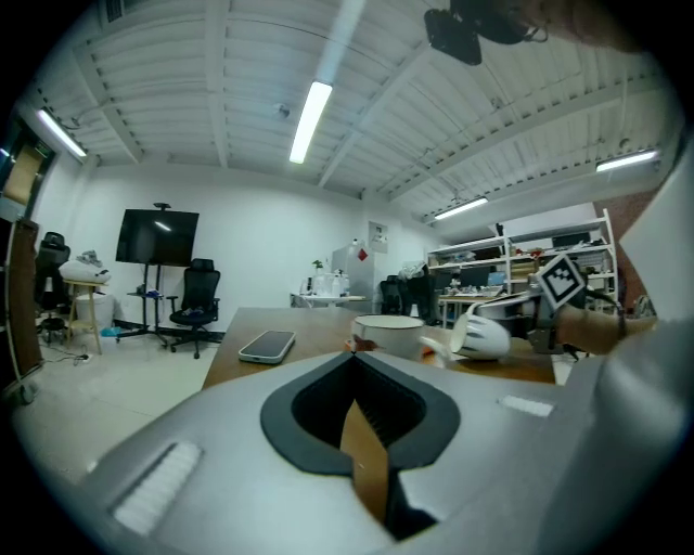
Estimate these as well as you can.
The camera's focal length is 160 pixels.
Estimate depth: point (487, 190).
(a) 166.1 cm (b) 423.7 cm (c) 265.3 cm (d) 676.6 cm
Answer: (c)
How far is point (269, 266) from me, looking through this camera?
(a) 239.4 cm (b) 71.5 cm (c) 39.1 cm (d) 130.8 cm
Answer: (a)
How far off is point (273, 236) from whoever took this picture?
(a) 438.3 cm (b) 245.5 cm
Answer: (b)
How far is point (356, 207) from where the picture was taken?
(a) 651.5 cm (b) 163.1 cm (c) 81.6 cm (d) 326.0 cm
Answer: (d)
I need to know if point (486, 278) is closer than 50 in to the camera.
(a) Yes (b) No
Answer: (b)
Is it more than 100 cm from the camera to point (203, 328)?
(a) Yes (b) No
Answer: (a)
